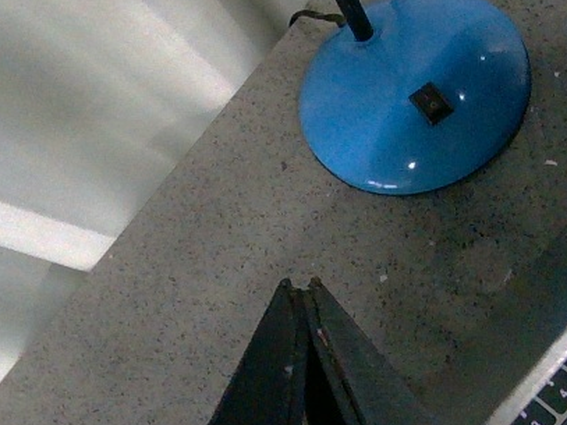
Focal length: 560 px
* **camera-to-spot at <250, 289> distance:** 357 millimeters
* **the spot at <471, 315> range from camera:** 298 millimeters
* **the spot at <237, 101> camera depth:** 413 millimeters
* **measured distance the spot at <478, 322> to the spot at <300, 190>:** 134 millimeters
